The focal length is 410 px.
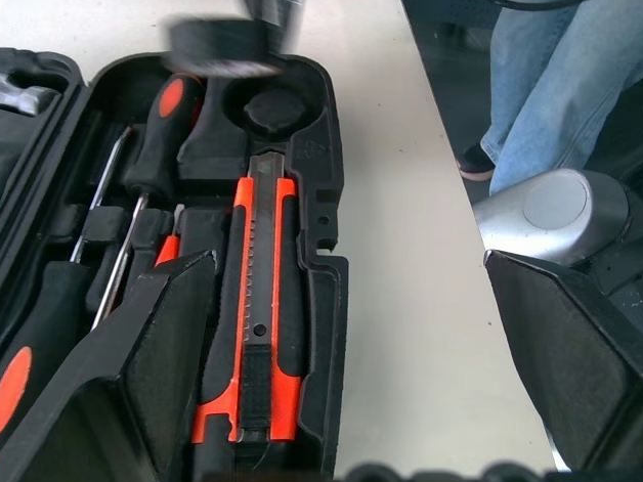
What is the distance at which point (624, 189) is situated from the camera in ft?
1.152

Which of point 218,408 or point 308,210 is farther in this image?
point 308,210

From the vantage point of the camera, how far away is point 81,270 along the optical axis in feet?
0.563

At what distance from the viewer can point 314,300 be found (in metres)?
0.159

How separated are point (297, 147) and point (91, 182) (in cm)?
10.8

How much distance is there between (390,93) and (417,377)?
184 mm

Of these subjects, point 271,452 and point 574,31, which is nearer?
point 271,452

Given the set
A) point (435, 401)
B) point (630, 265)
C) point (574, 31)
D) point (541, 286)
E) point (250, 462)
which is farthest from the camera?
point (574, 31)

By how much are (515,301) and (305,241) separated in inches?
3.86

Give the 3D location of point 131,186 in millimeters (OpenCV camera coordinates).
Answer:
(-93, -27, 196)

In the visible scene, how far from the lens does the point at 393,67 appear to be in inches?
11.18

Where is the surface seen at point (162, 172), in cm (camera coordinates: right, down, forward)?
(-7.9, -3.4, 19.9)

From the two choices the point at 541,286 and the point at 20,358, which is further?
the point at 20,358

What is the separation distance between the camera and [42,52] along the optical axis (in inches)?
9.65

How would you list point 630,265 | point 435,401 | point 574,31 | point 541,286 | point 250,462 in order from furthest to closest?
point 574,31 > point 630,265 > point 435,401 > point 250,462 > point 541,286

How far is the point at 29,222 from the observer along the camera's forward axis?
0.176 metres

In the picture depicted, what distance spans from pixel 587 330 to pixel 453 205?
158 millimetres

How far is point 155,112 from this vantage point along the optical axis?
0.221m

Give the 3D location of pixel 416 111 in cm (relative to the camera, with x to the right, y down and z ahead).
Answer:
(6.0, -8.3, 25.9)

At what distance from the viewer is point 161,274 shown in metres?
0.079

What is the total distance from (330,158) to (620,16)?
64.3cm

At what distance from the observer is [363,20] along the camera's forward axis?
315mm
